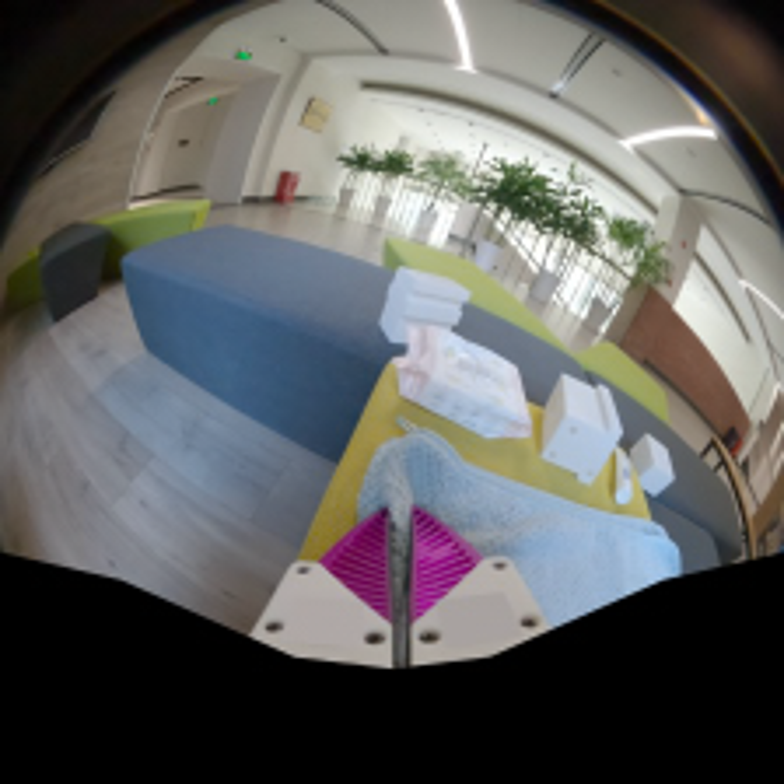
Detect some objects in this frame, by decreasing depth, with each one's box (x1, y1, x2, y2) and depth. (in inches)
1. green potted plant: [371, 150, 413, 220], 193.6 in
2. green potted plant: [336, 144, 378, 210], 193.3 in
3. green potted plant: [413, 150, 466, 242], 192.3 in
4. red fire extinguisher box: [276, 172, 301, 203], 157.3 in
5. green potted plant: [472, 158, 536, 270], 118.6 in
6. green potted plant: [528, 164, 602, 301], 115.5 in
7. green upholstered bench: [385, 238, 567, 354], 39.1 in
8. green upholstered bench: [574, 343, 668, 424], 38.4 in
9. blue upholstered bench: [122, 228, 588, 462], 19.4 in
10. white box: [388, 266, 469, 304], 17.5 in
11. white tissue pack: [396, 326, 532, 438], 11.8 in
12. white box: [542, 374, 623, 483], 10.5 in

